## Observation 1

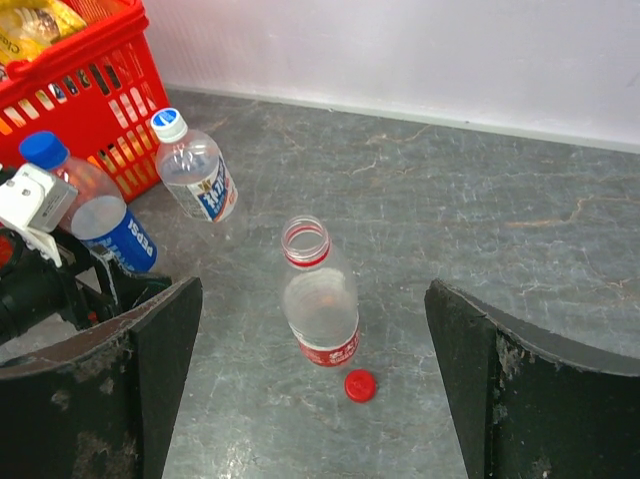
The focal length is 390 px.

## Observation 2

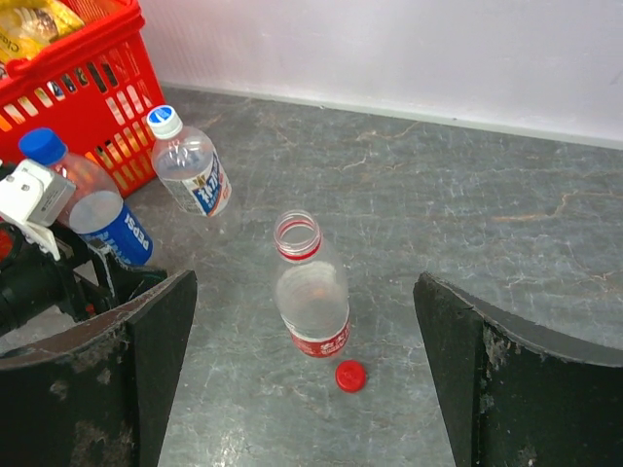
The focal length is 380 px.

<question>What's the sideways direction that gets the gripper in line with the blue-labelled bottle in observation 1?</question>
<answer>left</answer>
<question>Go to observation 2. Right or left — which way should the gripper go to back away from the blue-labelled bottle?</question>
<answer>right</answer>
